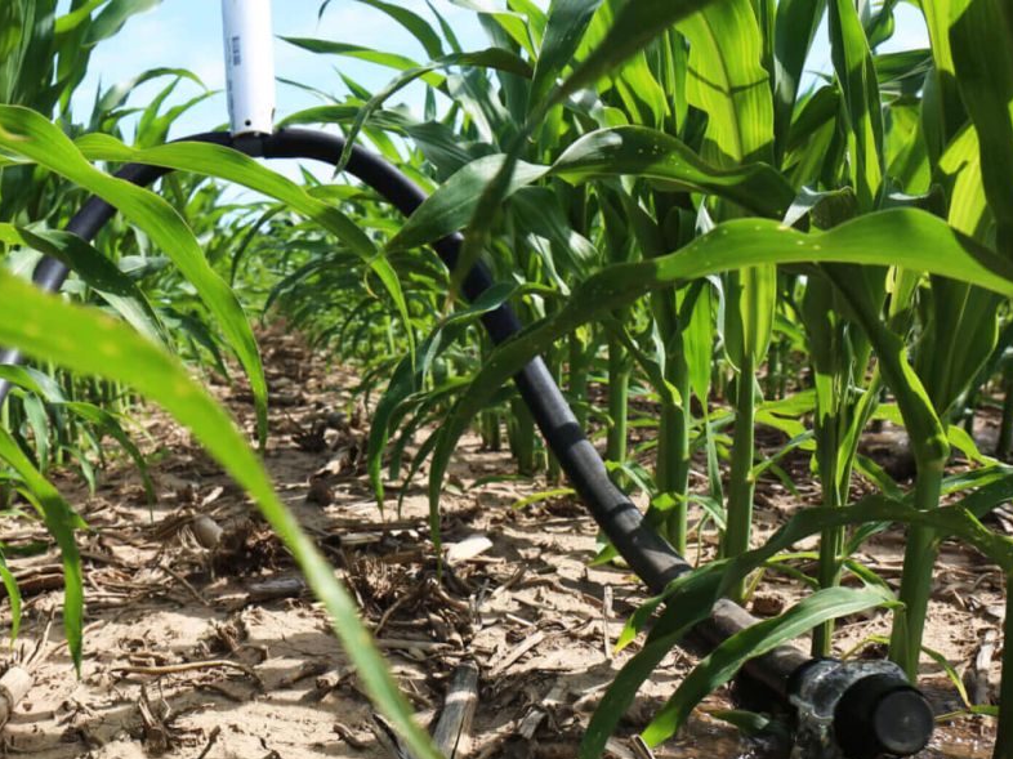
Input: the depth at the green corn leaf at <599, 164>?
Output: That's 1.37 meters.
